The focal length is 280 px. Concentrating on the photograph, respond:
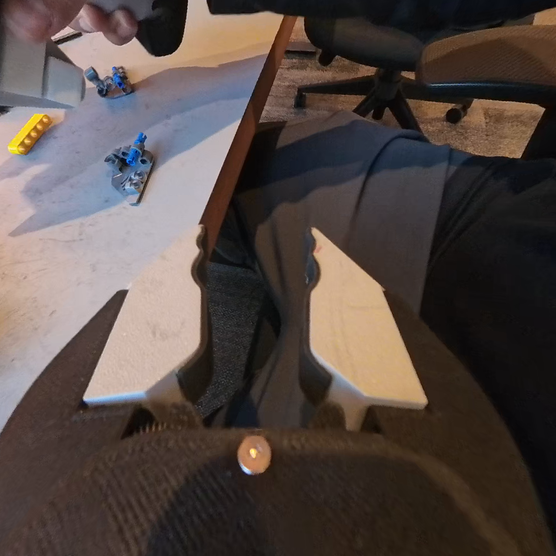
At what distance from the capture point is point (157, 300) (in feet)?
0.282

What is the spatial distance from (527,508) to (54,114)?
0.313m

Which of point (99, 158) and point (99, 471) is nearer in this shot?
point (99, 471)

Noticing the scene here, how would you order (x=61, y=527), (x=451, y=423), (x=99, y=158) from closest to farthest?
(x=61, y=527) < (x=451, y=423) < (x=99, y=158)

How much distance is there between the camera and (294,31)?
1384 mm

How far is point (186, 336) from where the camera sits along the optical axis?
76 millimetres

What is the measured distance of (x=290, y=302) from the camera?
0.781ft

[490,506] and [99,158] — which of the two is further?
[99,158]

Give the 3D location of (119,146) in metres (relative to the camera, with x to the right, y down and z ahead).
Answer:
(-0.113, -0.093, 0.185)

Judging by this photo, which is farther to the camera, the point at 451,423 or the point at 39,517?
the point at 451,423

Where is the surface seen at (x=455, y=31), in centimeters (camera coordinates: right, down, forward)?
(40.3, -56.9, 64.3)

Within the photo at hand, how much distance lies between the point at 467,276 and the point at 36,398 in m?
0.196

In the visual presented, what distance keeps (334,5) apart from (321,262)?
18.9 centimetres

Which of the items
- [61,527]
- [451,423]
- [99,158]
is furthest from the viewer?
[99,158]

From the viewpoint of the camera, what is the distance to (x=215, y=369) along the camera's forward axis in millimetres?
776

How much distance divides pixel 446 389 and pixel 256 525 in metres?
0.049

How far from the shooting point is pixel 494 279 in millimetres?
156

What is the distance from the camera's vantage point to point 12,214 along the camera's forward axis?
6.40 inches

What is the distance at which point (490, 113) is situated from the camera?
1155 millimetres

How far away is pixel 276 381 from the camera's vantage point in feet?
0.658

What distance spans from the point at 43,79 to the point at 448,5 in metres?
0.250

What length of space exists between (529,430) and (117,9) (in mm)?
291

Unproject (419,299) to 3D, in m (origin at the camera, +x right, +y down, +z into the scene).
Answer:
(0.096, 0.014, 0.208)
